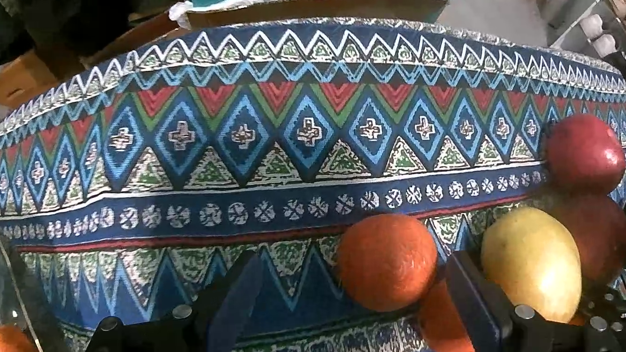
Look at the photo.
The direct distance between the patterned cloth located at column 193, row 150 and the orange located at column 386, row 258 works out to 4 inches.
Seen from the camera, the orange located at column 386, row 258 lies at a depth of 4 inches.
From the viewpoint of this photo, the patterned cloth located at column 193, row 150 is 5 inches away.
